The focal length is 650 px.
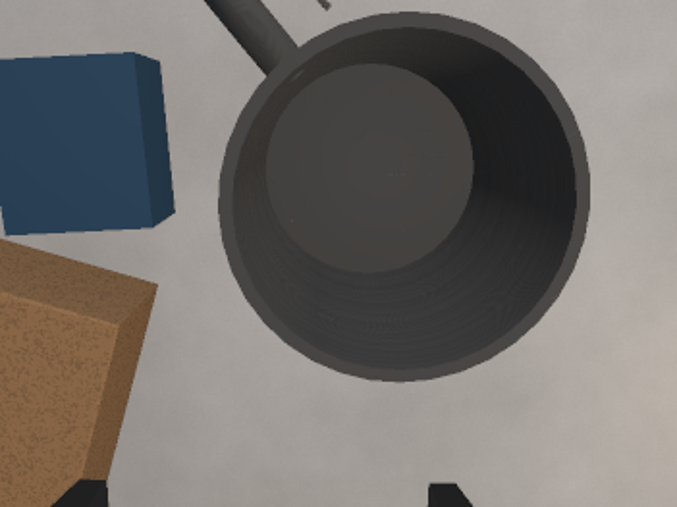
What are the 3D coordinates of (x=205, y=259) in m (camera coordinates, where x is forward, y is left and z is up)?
(0.241, 0.049, -0.002)

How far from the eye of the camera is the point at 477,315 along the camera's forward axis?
0.165 meters

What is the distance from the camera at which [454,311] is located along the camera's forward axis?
176 mm

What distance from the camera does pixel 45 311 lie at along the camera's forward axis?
0.191m

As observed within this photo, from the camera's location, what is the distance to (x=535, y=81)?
0.445 ft

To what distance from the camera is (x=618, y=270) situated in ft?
0.809

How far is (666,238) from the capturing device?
0.803 feet

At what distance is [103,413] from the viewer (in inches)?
8.18

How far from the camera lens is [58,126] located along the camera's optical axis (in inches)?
7.73

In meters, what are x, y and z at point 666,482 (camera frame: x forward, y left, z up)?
(0.266, -0.132, -0.093)
